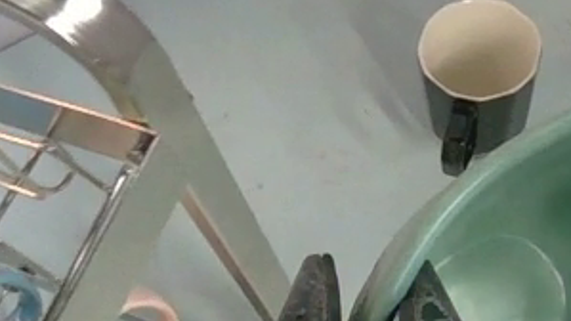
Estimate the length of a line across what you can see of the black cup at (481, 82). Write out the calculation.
True span ≈ 7.8 cm
Edges: (426, 94), (536, 72)
Apparent span = sqrt((536 - 426)^2 + (94 - 72)^2) = 112 px
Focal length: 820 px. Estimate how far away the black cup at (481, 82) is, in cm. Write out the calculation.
Distance = focal length * true span / apparent span = 820 * 7.8 / 112 = 57.1 cm
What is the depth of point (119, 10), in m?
0.22
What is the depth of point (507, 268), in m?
0.17
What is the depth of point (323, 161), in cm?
65.3
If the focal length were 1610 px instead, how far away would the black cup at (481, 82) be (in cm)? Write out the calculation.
Distance = focal length * true span / apparent span = 1610 * 7.8 / 112 = 112.1 cm
